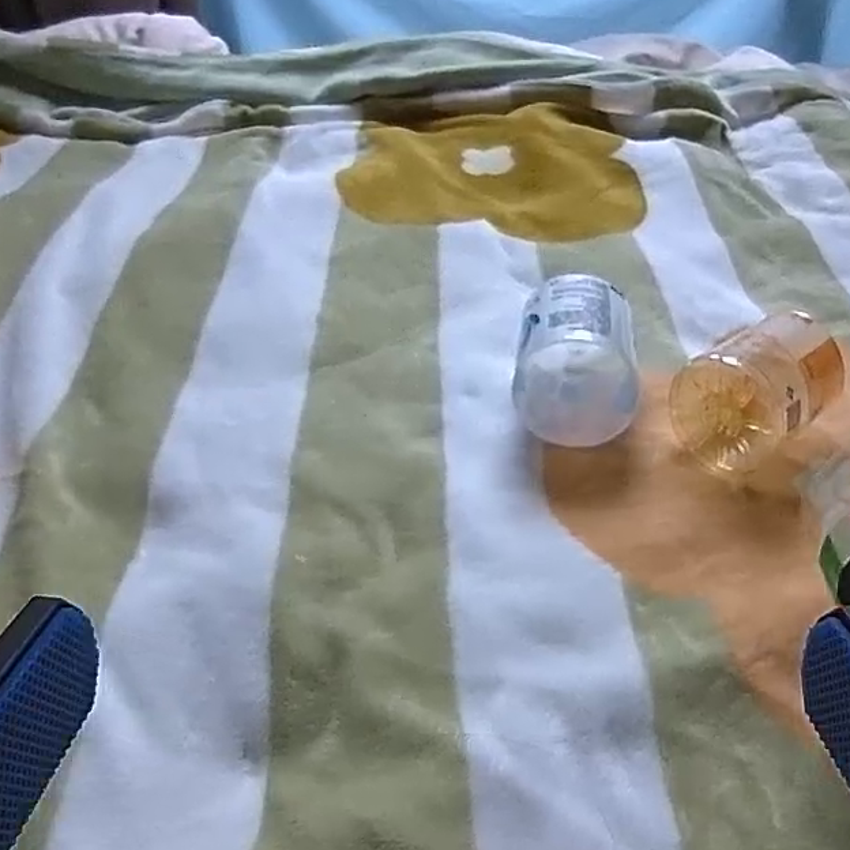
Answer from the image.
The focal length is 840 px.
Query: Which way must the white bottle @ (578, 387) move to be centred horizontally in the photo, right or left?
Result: Left.
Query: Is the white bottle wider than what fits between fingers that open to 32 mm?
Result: Yes.
